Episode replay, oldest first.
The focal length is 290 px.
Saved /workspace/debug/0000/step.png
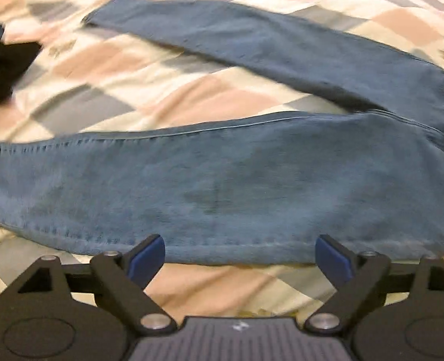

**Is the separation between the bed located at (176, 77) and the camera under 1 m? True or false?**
true

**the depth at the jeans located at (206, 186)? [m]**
0.367 m

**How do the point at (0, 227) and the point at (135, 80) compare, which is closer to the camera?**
the point at (0, 227)

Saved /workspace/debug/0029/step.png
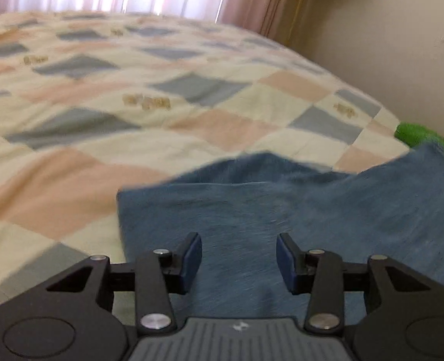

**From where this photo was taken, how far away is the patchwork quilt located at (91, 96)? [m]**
0.412 m

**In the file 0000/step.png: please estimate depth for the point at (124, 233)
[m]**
0.347 m

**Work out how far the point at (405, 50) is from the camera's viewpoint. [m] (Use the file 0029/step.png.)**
1.352 m

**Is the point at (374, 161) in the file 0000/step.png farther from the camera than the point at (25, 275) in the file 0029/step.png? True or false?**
true

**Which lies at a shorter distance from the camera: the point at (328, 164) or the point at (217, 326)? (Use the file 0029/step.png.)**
the point at (217, 326)

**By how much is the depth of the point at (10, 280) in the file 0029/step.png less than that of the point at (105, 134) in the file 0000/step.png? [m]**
0.235 m

